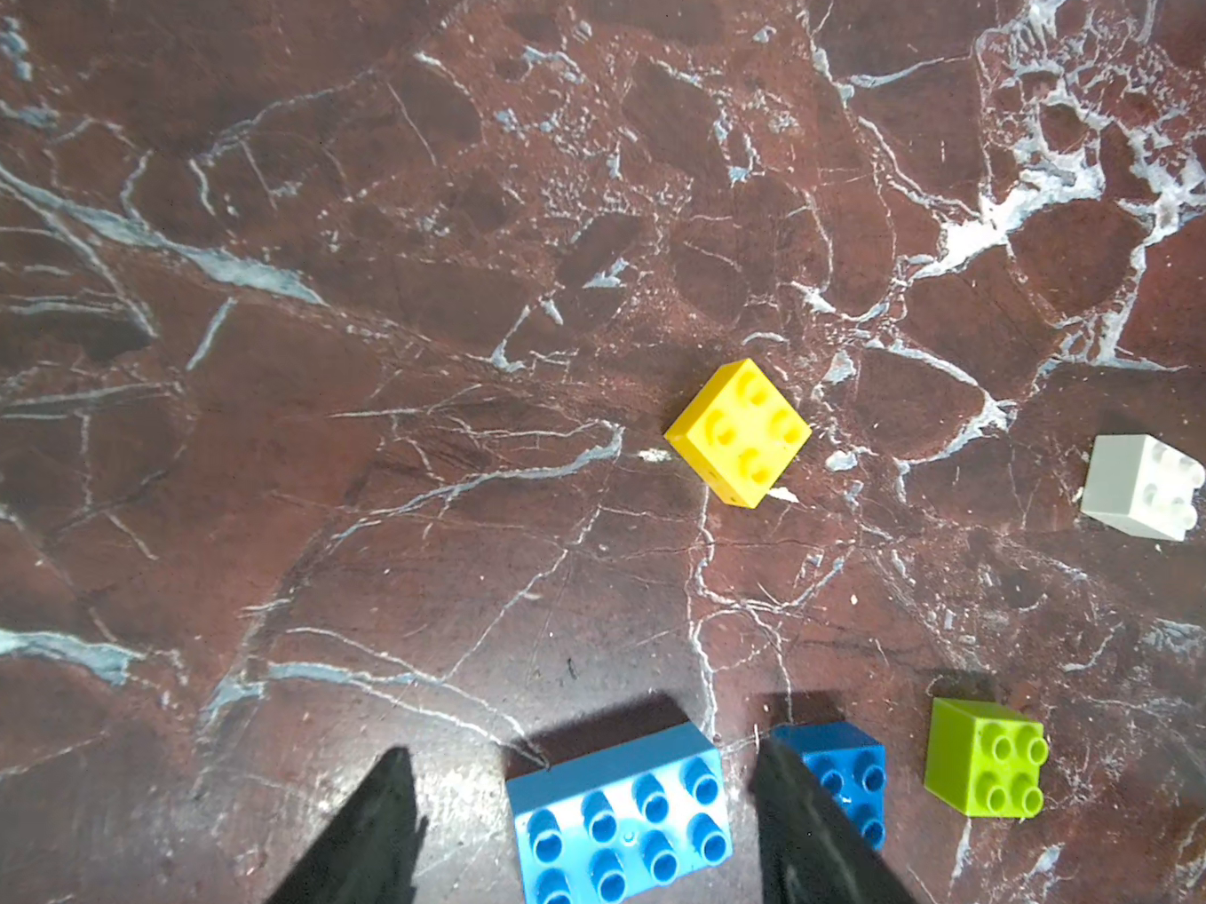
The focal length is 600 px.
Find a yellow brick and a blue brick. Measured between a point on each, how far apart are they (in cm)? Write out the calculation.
Yellow brick: at (738, 432), depth ≈ 18.2 cm
Blue brick: at (625, 813), depth ≈ 17.3 cm
Gap in the image plane ≈ 10.9 cm
Depth gap = 18.2 − 17.3 = 0.9 cm
Straight-line distance = √(gap in the image plane² + depth gap²) = √(10.9² + 0.9²) = 10.9 cm
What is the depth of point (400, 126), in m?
0.18
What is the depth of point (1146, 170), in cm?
26.5
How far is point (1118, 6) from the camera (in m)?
0.26
